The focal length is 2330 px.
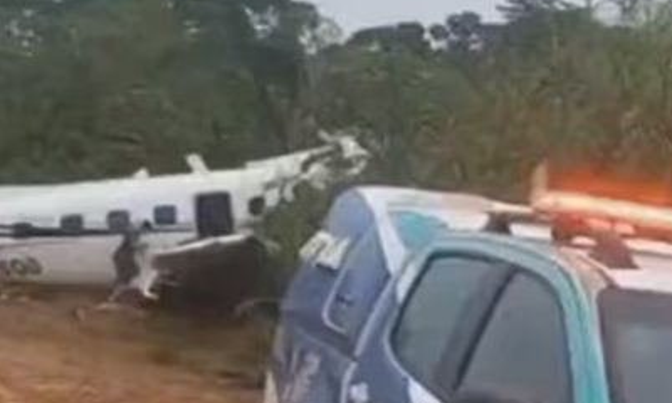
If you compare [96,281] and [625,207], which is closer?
[625,207]

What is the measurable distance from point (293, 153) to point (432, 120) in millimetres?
8346

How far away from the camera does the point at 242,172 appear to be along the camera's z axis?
31.5 m

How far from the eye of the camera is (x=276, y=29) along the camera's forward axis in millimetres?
46205

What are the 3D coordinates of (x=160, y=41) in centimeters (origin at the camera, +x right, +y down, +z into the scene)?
(-323, -295, 4273)

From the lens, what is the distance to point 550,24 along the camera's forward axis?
57.1 feet

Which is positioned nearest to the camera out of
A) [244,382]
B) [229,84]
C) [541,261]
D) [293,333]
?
[541,261]

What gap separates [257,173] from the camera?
30327 mm

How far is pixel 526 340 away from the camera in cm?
610

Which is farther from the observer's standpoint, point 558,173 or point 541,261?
point 558,173

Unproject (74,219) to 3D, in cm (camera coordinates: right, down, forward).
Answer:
(-362, 24, 3218)

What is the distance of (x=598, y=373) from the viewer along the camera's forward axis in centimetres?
546

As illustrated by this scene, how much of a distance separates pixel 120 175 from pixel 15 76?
5.95 metres

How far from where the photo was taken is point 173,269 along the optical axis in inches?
1088

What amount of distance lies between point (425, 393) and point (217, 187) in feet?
80.9

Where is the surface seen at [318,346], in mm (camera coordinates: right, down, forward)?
(-61, 504, 8073)

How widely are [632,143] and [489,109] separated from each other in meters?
3.92

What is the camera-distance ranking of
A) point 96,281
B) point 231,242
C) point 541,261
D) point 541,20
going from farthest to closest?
point 96,281, point 231,242, point 541,20, point 541,261

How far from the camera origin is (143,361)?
80.5ft

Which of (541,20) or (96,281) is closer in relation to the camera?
(541,20)

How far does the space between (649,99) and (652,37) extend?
0.94 m

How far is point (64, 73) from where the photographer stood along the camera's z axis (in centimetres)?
4401

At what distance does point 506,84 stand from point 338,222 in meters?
8.59
